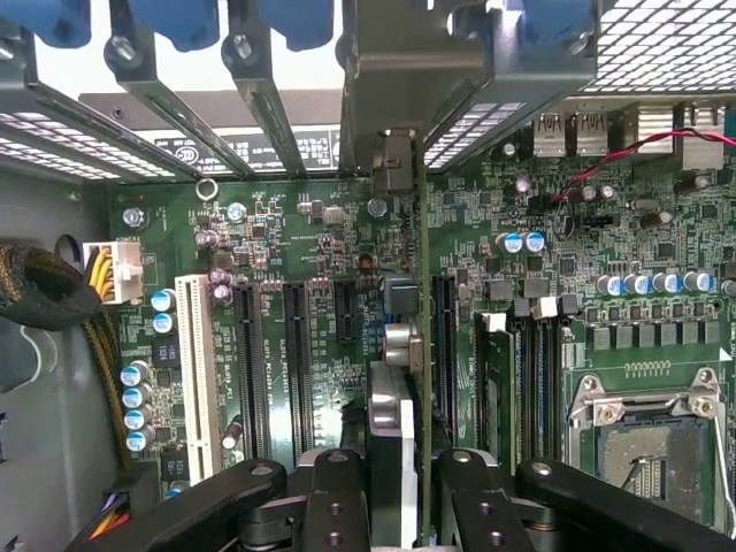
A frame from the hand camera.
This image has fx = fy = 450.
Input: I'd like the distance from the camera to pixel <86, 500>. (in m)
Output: 0.169 meters.
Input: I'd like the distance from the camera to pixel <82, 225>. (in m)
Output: 0.177 meters.
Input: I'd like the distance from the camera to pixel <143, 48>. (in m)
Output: 0.077 meters.
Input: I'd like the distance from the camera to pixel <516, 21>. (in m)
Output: 0.080 meters.
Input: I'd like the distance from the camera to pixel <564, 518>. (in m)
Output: 0.093 meters.
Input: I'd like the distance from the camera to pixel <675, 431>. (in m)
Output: 0.205 meters.
